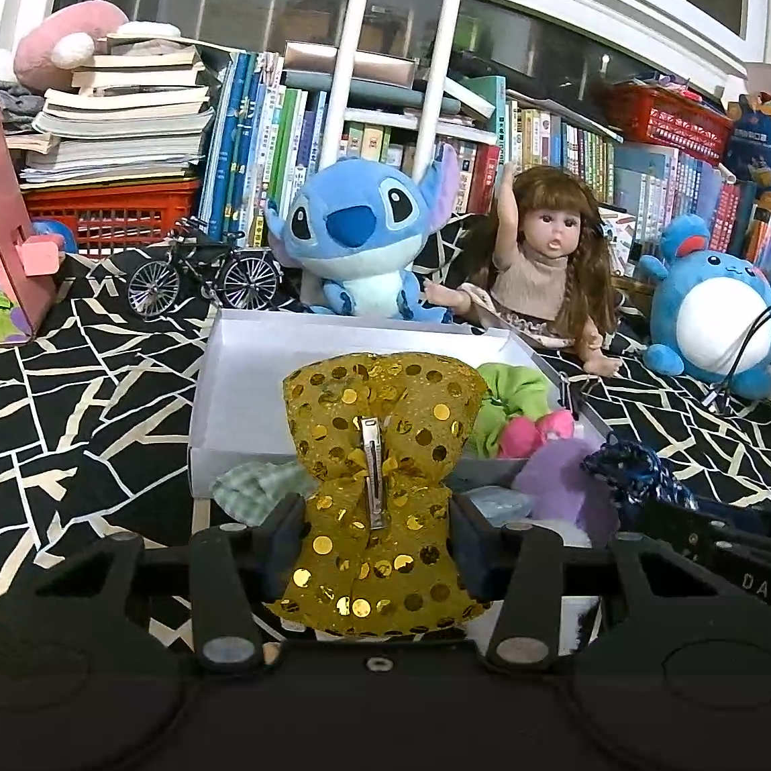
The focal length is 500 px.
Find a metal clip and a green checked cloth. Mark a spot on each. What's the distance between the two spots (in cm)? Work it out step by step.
Metal clip: pixel (372, 431), depth ≈ 15.5 cm
Green checked cloth: pixel (245, 492), depth ≈ 22.3 cm
Difference across the image ≈ 6.9 cm
Depth difference = 22.3 - 15.5 = 6.8 cm
Distance = √(difference across the image² + depth difference²) = √(6.9² + 6.8²) = 9.7 cm
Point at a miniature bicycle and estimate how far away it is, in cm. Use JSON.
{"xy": [234, 277], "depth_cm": 53.9}
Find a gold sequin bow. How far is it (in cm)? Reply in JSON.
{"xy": [390, 580], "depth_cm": 13.5}
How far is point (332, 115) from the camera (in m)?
0.516
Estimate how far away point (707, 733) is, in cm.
3.5
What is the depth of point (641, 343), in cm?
65.1
